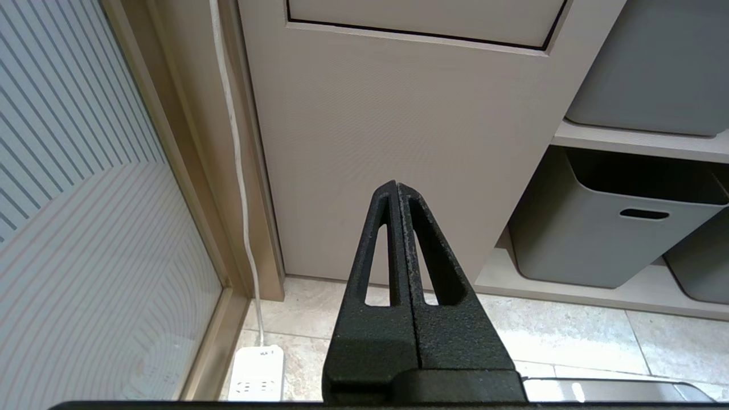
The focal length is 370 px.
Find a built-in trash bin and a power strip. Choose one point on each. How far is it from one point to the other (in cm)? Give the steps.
Built-in trash bin: pixel (611, 205), depth: about 62.6 cm
Power strip: pixel (257, 377), depth: about 70.3 cm
Offset in the image plane: about 70.5 cm
Depth offset = 70.3 - 62.6 = 7.7 cm
Straight-line distance = sqrt(offset in the image plane^2 + depth offset^2) = sqrt(70.5^2 + 7.7^2) = 70.9 cm
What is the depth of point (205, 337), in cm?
66.0
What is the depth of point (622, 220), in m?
0.651
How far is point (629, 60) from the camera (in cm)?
44.9
